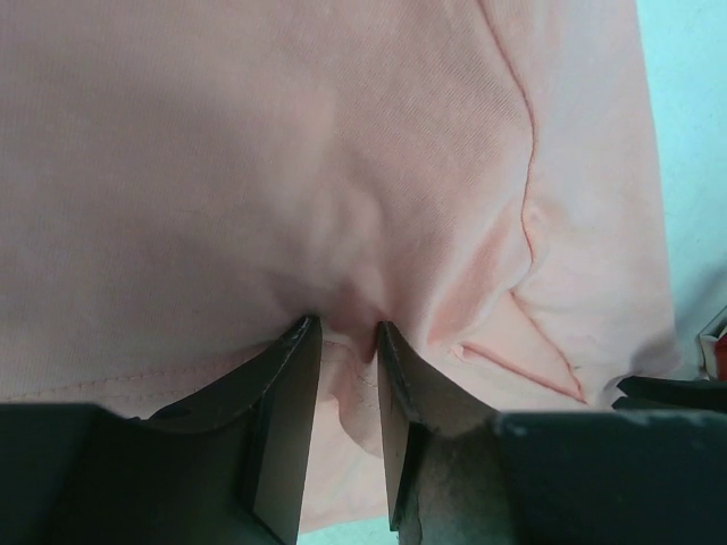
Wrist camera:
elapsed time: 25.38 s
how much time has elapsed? 25.38 s have elapsed.
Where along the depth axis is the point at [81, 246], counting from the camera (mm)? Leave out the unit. 103
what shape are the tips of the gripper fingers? Tapered and wedge-like
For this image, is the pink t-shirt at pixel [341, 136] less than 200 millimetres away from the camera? Yes.
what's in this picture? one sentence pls A dark two-jaw gripper is pinching a piece of pink fabric that lies on a pale blue-green surface.
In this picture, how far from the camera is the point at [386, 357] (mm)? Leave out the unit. 105
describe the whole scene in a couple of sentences Pink fabric with visible seams fills most of the view, spread over a pale blue-green surface. Two dark gripper fingers reach in from the bottom, with folds of the cloth bunched between and around them. A bit of something red and dark shows at the right edge.
